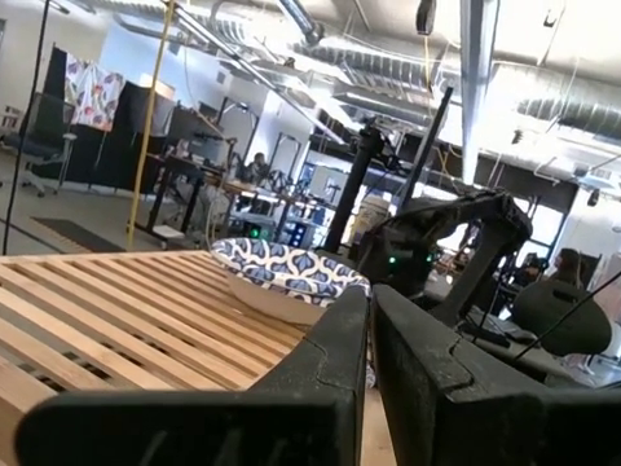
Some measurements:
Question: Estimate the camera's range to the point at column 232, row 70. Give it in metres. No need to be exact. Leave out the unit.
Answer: 5.0

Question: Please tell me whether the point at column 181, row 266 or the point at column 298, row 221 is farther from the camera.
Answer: point at column 298, row 221

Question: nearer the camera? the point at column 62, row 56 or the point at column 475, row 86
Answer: point at column 475, row 86

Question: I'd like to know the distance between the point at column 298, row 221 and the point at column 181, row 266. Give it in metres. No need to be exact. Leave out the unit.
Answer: 4.5

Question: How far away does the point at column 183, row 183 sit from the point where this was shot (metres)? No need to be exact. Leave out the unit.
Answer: 4.4

